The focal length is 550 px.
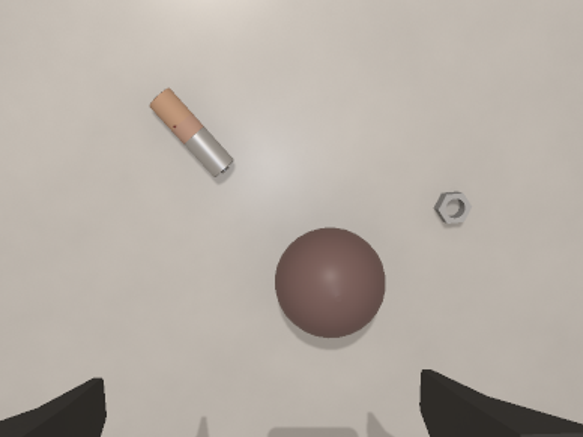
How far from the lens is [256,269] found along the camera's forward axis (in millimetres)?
310

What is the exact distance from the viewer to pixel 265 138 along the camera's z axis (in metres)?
0.30

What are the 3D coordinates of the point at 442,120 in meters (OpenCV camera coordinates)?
(0.082, -0.053, 0.305)

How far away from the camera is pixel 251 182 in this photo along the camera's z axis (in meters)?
0.30

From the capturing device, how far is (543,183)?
31.5 cm

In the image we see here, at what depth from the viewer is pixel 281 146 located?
0.985 ft

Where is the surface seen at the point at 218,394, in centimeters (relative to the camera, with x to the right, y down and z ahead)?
(-4.3, 10.4, 32.0)

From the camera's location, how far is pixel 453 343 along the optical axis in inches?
12.85

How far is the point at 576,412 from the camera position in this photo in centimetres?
34.0

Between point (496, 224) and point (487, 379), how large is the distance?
0.308 feet

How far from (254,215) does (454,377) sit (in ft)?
0.51

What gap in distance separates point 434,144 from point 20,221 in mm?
231

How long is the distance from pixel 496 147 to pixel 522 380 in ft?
0.46

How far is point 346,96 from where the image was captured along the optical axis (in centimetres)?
29.9
